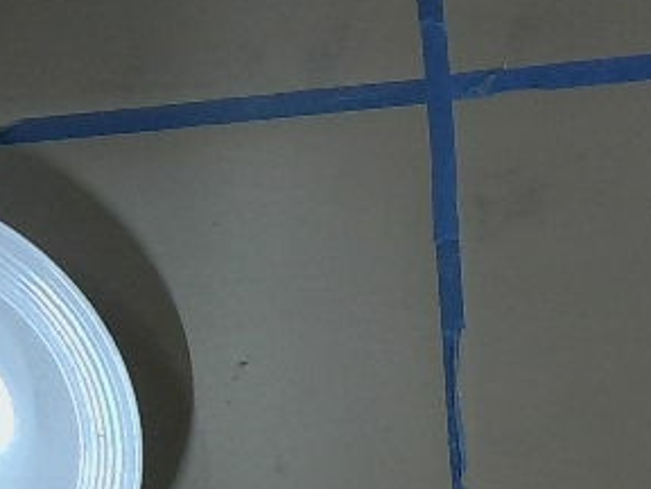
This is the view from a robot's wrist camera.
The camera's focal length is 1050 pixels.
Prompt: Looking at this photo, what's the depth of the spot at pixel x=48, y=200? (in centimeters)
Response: 45.3 centimeters

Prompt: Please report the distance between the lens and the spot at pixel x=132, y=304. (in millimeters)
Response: 461 millimeters

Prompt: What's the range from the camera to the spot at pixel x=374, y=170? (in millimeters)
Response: 440 millimeters

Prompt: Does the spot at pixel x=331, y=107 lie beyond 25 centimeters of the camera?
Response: yes

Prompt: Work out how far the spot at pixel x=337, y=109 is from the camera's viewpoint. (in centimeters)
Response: 43.6 centimeters

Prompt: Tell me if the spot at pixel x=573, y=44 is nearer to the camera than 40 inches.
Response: yes

